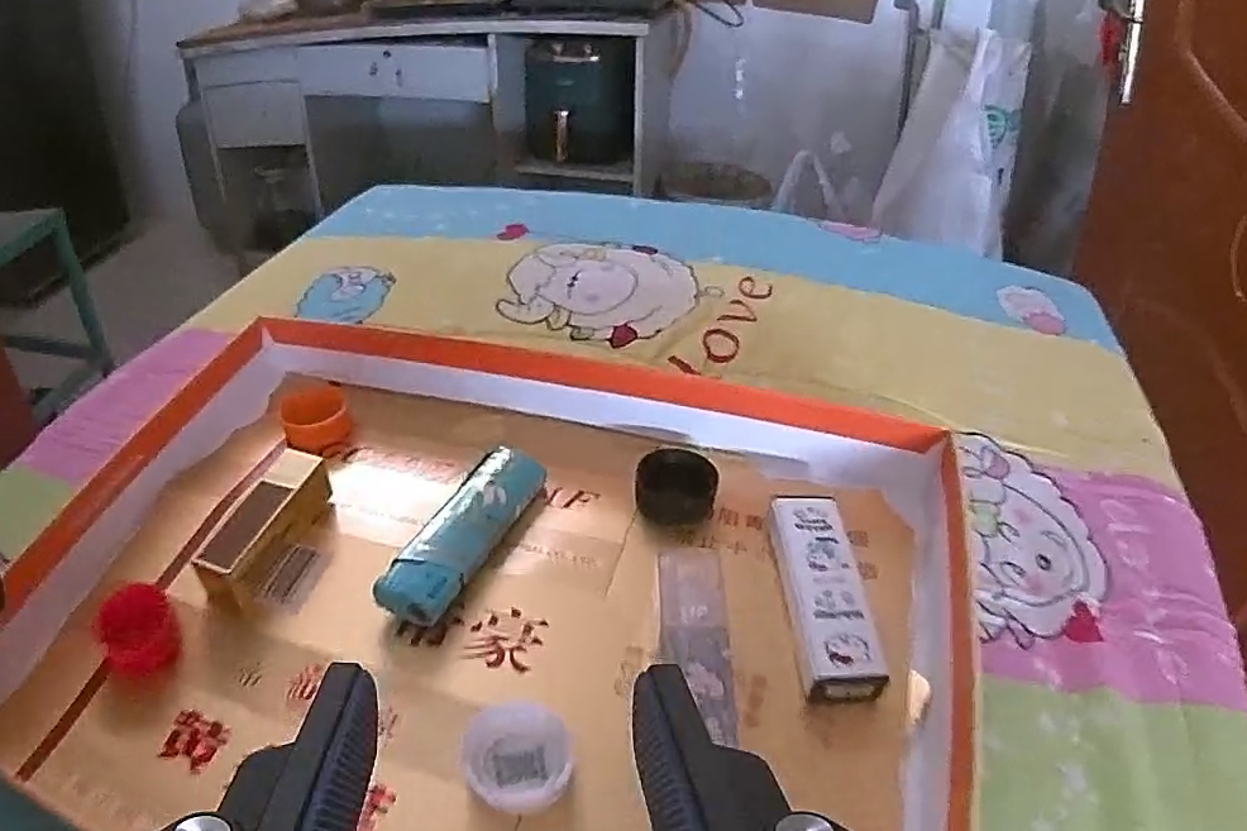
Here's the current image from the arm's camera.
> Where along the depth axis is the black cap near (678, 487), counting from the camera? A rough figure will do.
11 inches
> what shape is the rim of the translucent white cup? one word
Round
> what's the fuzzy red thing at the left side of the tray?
It looks like a red pom-pom.
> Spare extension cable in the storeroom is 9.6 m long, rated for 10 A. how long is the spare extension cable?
9.6 m
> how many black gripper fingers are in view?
Two
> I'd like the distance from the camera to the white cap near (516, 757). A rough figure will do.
8 inches
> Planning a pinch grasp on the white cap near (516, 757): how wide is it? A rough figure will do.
1 inch
